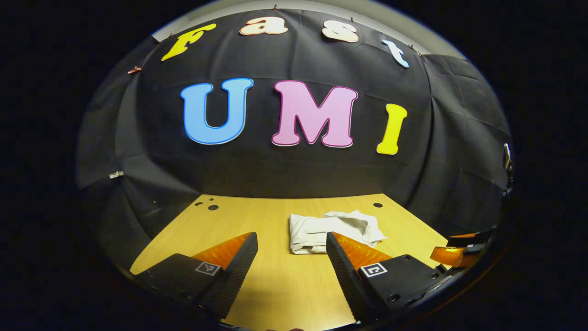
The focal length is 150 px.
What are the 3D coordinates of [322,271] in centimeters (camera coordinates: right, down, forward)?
(8.1, 32.9, 31.6)

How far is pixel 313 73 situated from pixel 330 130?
0.291 metres

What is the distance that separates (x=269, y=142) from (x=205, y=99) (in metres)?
0.364

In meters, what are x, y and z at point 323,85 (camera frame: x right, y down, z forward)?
(0.119, -0.389, 0.506)

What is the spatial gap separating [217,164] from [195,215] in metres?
0.293

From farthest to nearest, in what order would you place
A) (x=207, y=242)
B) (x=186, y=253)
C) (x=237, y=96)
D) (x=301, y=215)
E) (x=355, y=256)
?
(x=301, y=215) > (x=237, y=96) > (x=207, y=242) > (x=186, y=253) > (x=355, y=256)

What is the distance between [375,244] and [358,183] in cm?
39.3

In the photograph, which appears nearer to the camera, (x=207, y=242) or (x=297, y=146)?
(x=207, y=242)

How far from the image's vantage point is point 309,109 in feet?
1.769

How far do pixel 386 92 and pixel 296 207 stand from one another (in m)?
0.781

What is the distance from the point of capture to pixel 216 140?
0.544 m

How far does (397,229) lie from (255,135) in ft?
2.510

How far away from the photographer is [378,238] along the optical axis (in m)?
0.421

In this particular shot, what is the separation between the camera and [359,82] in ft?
1.635

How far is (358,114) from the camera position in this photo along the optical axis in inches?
22.06

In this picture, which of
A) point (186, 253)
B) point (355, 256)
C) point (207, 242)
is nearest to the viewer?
point (355, 256)

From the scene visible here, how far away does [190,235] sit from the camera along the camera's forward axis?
40.5 centimetres

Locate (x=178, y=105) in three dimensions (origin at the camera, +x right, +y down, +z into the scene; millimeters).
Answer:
(-528, -331, 457)

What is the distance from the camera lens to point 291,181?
687mm

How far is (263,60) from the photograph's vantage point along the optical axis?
447 millimetres

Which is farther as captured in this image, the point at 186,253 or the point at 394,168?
the point at 394,168

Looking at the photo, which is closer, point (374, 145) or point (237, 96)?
point (237, 96)

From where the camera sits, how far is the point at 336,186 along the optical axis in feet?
2.358
